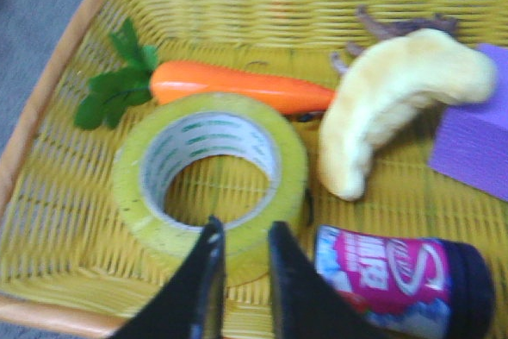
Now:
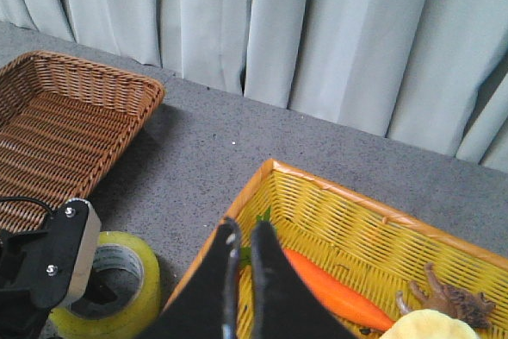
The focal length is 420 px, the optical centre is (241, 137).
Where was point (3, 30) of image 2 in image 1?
out of view
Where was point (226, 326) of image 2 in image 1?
on the gripper
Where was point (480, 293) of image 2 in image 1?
[436, 15]
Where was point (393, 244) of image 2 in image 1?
[309, 4]
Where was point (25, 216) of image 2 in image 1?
out of view
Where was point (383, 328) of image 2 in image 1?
[324, 103]
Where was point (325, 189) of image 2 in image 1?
out of view
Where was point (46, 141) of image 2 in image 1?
out of view
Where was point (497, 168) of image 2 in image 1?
out of view
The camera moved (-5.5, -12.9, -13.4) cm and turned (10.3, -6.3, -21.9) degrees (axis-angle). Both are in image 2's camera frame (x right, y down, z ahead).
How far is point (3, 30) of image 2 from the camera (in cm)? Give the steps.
In image 1: out of view, so can't triangulate
Depth by eye ≈ 79.9 cm
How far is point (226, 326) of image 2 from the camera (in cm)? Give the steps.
In image 1: it moves with the camera, so can't triangulate
Depth by eye ≈ 6.8 cm
